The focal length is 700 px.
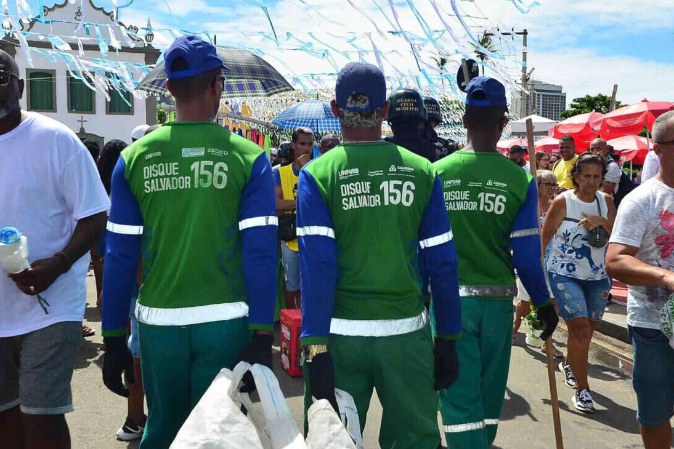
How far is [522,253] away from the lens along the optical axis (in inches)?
139

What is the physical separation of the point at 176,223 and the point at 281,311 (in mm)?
3633

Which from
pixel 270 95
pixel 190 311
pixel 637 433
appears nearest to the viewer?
pixel 190 311

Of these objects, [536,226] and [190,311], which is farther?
[536,226]

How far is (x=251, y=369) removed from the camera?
6.75ft

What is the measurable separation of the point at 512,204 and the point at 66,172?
2.12 metres

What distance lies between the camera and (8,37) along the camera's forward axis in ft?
93.0

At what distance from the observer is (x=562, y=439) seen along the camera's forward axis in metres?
4.02

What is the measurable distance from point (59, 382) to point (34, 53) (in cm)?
3570

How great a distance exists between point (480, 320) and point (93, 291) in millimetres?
7795

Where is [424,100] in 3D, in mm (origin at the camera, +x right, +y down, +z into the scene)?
(699, -988, 5544)

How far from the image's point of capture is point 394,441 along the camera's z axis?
2.81 meters

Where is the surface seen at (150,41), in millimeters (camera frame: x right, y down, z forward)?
(-3123, -3068, 11849)

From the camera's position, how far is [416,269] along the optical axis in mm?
2884

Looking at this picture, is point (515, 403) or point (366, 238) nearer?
point (366, 238)

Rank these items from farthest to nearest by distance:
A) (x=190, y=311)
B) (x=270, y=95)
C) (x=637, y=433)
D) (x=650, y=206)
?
(x=270, y=95)
(x=637, y=433)
(x=650, y=206)
(x=190, y=311)

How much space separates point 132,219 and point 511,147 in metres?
7.81

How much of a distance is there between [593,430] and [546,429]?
13.0 inches

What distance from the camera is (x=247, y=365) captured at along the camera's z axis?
83.9 inches

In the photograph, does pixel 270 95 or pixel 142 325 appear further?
pixel 270 95

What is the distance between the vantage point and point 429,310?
4.05 m

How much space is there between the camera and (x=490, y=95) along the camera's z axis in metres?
3.61

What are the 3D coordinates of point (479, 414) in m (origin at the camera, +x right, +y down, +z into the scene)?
(0.70, 0.95, 3.45)
